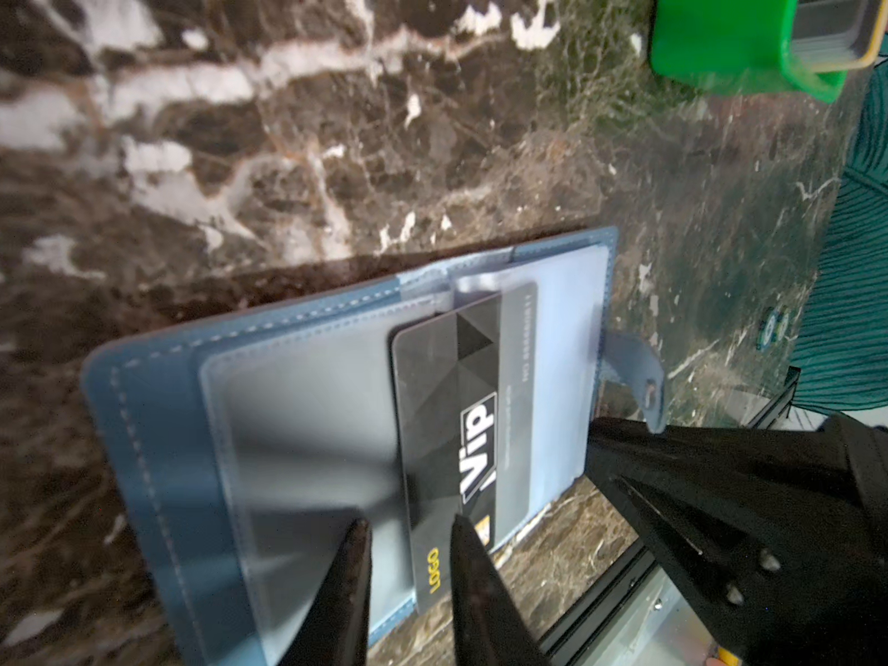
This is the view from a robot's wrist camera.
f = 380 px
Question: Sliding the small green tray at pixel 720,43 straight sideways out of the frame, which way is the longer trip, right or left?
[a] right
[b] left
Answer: [b]

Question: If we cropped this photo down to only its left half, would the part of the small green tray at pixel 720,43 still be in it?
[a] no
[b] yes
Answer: [a]

